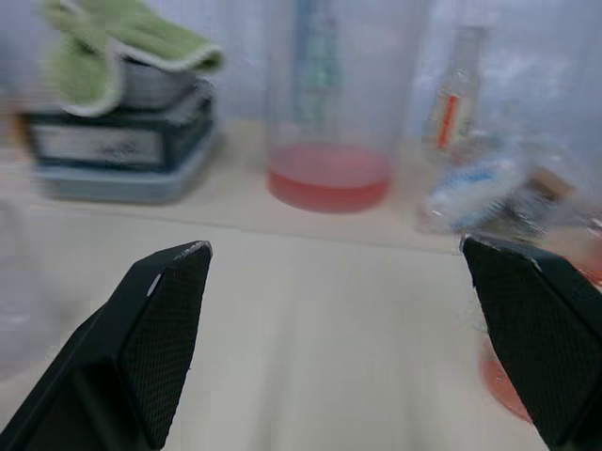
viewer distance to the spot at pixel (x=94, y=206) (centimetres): 39.3
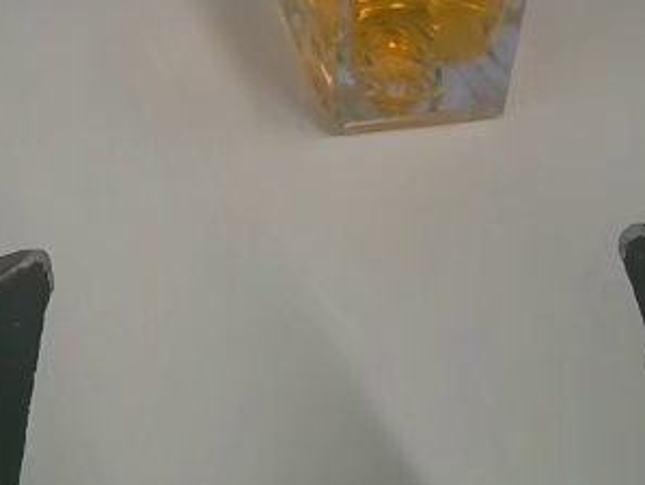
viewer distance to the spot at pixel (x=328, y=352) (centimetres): 17.9
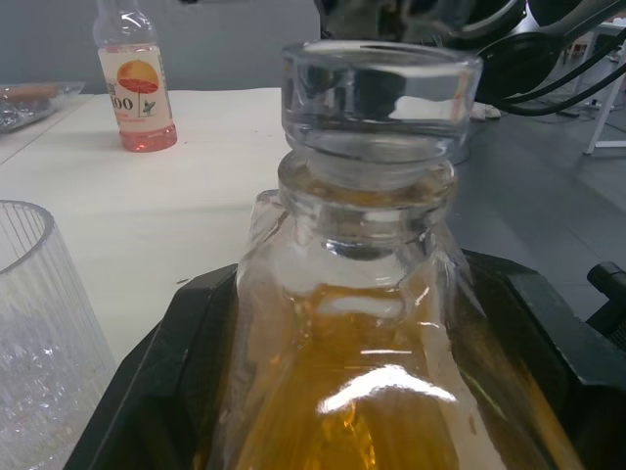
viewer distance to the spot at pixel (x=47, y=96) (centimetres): 53.8
